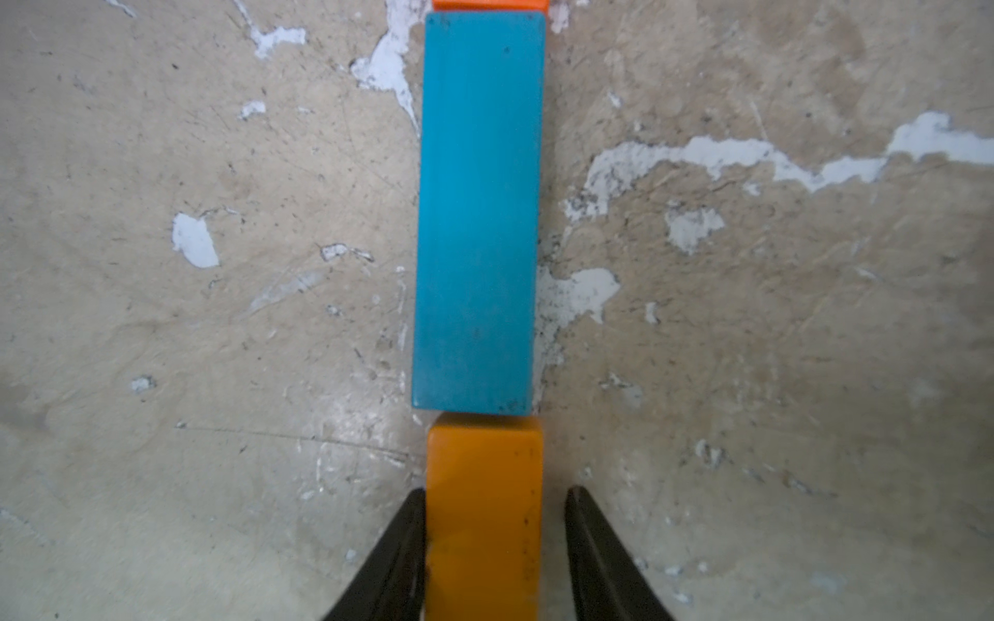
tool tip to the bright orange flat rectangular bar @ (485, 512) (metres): 0.013
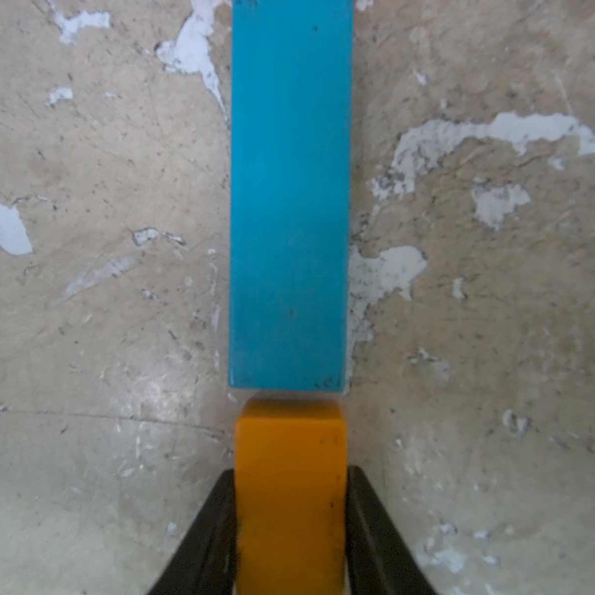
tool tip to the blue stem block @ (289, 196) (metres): 0.075
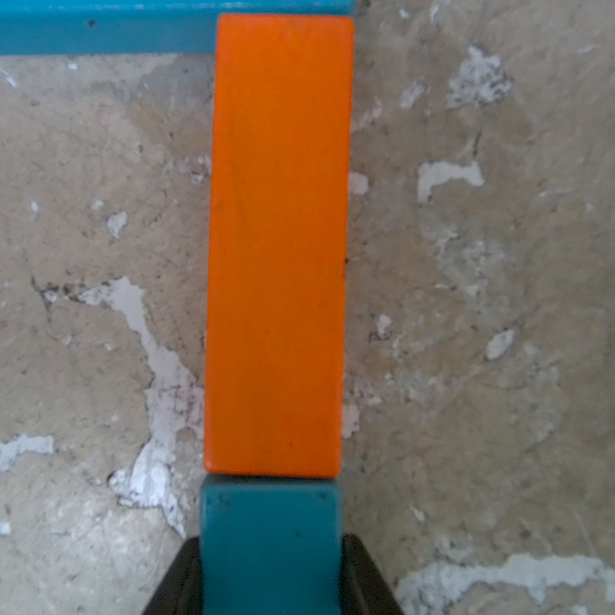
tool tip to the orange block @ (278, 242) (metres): 0.068
